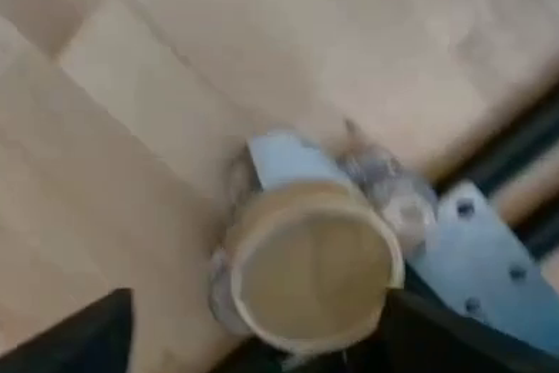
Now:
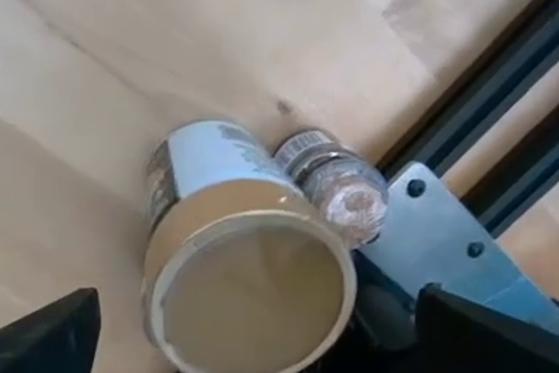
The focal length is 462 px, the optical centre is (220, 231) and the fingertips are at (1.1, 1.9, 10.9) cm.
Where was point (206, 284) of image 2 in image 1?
[281, 255]
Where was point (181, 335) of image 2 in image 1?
[254, 298]
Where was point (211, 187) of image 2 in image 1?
[285, 180]
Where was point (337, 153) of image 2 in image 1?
[395, 168]
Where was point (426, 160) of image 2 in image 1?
[478, 184]
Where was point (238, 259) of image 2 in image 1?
[305, 243]
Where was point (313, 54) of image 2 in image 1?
[382, 81]
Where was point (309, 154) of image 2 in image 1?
[370, 167]
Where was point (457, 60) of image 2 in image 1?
[514, 98]
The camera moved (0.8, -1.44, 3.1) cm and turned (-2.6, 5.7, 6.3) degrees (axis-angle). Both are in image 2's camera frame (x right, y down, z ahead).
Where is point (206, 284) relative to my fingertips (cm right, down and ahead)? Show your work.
In image 1: (281, 255)
Lens distortion: small
Without the rotation = (281, 255) rotated by (2.6, -5.7, -6.3) degrees = (236, 230)
Disparity in y = 230 − 284 = -54 px
Pixels from centre = 230 − 231 = -1 px
Depth = (focal length × move down − pixels from centre × move ahead) / disparity = (462 × (-1.44) − (-1) × 3.1) / (-54) = (-665.28 − (-3.1)) / (-54) = -662.18 / (-54) = 12.3 cm
Right of the camera = (x − centre x) × depth / focal length = (206 − 220) × 12.3 / 462 = -0.4 cm
Down from the camera = (y − centre y) × depth / focal length = (284 − 231) × 12.3 / 462 = 1.4 cm
From the fingertips = (right, down, depth) − fingertips = (-0.4, 1.4, 12.3) − (1.1, 1.9, 10.9) = (-1.5, -0.5, 1.4) cm
Would closing now pinch that exact spot? maybe
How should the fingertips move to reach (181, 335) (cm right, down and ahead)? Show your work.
In image 1: (254, 298)
Lens distortion: small
Without the rotation = (254, 298) rotated by (2.6, -5.7, -6.3) degrees = (214, 275)
Disparity in y = 275 − 335 = -60 px
Pixels from centre = 275 − 231 = 44 px
Depth = (focal length × move down − pixels from centre × move ahead) / disparity = (462 × (-1.44) − 44 × 3.1) / (-60) = (-665.28 − 136.4) / (-60) = -801.68 / (-60) = 13.4 cm
Right of the camera = (x − centre x) × depth / focal length = (181 − 220) × 13.4 / 462 = -1.1 cm
Down from the camera = (y − centre y) × depth / focal length = (335 − 231) × 13.4 / 462 = 3.0 cm
From the fingertips = (right, down, depth) − fingertips = (-1.1, 3.0, 13.4) − (1.1, 1.9, 10.9) = (-2.2, 1.1, 2.5) cm
Would closing now pinch that exact spot? no
